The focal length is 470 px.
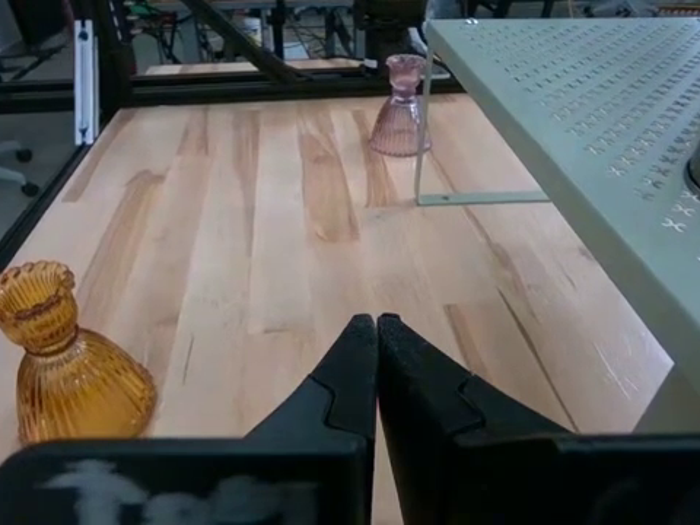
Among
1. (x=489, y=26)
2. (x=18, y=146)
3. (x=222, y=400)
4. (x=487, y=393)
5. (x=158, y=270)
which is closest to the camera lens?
(x=487, y=393)

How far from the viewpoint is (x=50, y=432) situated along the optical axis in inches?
8.60

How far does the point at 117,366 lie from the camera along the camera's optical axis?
0.241 m

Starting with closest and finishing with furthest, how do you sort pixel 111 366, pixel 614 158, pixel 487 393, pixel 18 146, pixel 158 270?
pixel 487 393
pixel 614 158
pixel 111 366
pixel 158 270
pixel 18 146

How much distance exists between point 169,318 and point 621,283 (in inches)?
10.60

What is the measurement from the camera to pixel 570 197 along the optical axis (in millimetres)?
152

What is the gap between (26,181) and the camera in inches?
79.45

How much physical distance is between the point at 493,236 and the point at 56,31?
379.3 cm

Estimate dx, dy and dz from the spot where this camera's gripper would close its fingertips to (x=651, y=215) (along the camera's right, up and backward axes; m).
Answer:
(0.078, 0.031, -0.028)

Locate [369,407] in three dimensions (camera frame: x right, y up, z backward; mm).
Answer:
(3, -20, -66)

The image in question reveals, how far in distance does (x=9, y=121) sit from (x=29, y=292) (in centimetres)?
306.0

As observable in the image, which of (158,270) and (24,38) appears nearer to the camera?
(158,270)

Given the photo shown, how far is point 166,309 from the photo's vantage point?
1.050 ft

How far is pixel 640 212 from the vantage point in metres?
0.139

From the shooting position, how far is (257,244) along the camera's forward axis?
38.0 centimetres

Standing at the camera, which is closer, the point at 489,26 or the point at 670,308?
the point at 670,308

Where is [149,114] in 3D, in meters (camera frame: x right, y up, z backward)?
(-0.252, 0.185, -0.589)

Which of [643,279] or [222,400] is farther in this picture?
[222,400]

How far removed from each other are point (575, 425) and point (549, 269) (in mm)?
134

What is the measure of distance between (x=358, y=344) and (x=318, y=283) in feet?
0.836

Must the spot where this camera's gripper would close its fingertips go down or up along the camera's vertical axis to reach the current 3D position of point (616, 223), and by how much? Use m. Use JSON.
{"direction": "up", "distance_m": 0.029}

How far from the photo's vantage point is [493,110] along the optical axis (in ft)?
0.709

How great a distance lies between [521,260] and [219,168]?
0.987 ft

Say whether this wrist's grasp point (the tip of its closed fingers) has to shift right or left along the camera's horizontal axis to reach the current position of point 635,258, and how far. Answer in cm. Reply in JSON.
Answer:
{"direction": "right", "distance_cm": 6.5}

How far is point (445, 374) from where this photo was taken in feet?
0.252

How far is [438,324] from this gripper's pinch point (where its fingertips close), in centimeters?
20.8

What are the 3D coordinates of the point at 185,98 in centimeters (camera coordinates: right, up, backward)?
(-21.5, 21.5, -61.6)
